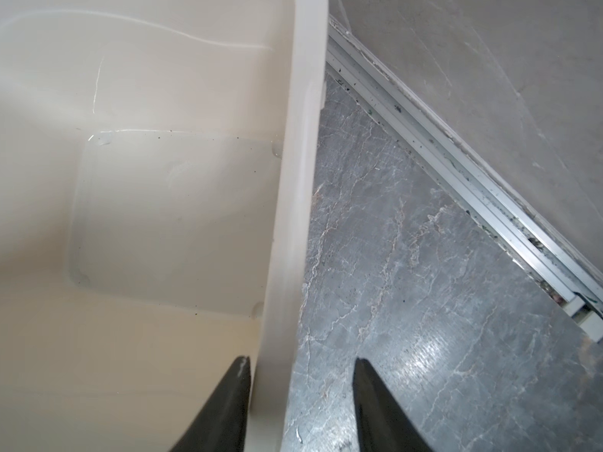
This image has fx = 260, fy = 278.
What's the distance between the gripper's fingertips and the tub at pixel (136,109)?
273 mm
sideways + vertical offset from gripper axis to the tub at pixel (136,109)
left by 166 mm, up by 69 mm
